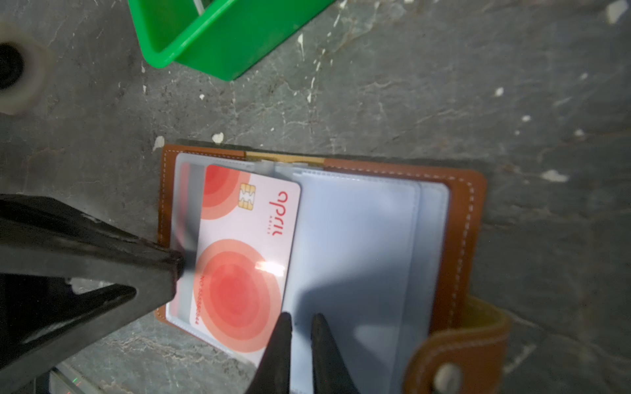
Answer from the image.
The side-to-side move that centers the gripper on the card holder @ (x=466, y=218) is 58 mm to the right.
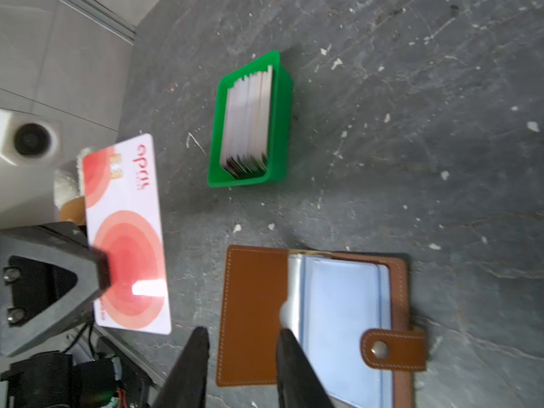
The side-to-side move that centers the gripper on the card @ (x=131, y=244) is 51 mm to the left.
